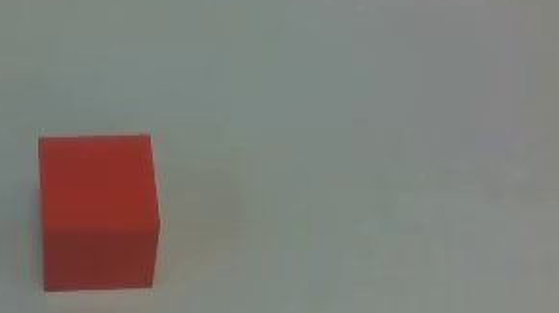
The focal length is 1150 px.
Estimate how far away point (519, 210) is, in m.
0.44
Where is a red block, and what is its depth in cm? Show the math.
Location: (98, 180)
Opposite edges: (97, 137), (103, 288)
Apparent size = sqrt((103 - 97)^2 + (288 - 137)^2) = 151 px
Real size ≈ 5.3 cm
Distance = focal length * real size / apparent size = 1150 * 5.3 / 151 = 40.4 cm
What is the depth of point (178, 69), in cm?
47.6
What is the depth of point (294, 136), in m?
0.46
